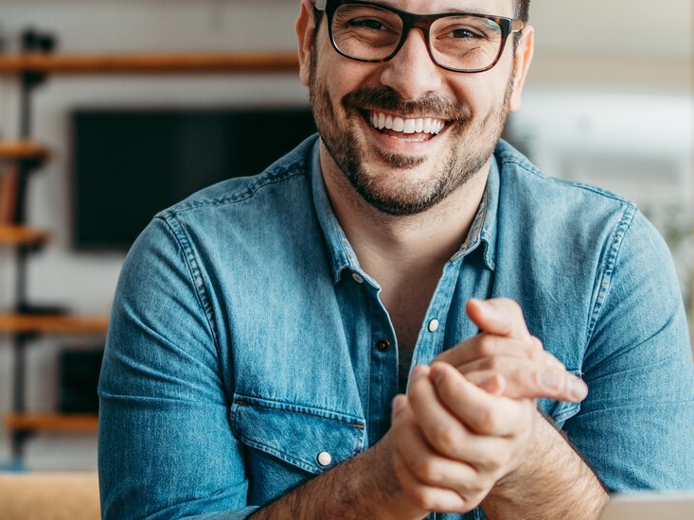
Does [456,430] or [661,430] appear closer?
[456,430]

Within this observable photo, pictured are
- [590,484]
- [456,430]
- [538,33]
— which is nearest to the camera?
[456,430]

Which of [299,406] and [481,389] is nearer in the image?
[481,389]

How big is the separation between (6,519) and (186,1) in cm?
363

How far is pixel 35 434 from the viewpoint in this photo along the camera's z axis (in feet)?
17.6

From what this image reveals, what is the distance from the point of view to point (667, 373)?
127 cm

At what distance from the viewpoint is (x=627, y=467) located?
4.07ft

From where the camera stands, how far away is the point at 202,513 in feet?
3.86

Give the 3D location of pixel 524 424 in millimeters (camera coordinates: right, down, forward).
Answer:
(135, 125, 977)

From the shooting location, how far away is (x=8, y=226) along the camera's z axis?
516 cm

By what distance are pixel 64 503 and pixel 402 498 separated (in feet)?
3.76

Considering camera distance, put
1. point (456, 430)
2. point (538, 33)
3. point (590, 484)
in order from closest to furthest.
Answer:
point (456, 430) < point (590, 484) < point (538, 33)

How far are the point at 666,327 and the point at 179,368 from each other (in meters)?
0.49

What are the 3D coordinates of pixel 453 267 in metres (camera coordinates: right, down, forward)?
(0.11, 0.01, 1.30)

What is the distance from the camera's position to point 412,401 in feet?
3.17

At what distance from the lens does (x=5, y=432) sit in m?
5.36

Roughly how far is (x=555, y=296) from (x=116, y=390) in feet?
1.47

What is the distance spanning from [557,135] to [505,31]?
346cm

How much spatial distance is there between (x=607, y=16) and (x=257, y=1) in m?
1.52

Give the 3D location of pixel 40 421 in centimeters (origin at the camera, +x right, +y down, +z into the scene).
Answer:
(-124, 65, 509)

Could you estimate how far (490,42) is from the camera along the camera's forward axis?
1.23 meters

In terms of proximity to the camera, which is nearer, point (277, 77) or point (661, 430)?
point (661, 430)

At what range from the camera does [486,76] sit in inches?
48.7
